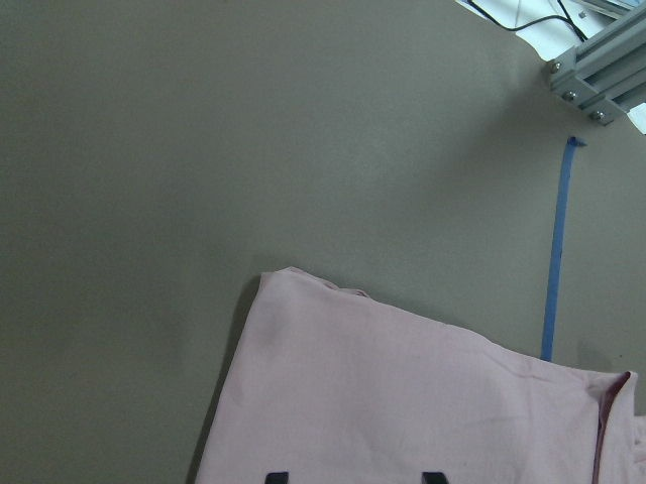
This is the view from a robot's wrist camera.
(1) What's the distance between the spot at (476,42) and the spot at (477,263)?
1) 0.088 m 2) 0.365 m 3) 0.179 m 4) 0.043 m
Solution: 3
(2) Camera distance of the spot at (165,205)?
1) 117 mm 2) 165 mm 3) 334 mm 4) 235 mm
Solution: 4
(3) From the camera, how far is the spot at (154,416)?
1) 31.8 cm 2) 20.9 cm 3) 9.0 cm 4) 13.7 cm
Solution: 2
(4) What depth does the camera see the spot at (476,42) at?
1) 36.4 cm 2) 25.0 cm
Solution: 1
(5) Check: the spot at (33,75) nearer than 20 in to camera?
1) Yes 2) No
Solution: 1
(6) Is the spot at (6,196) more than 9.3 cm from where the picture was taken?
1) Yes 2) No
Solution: 1
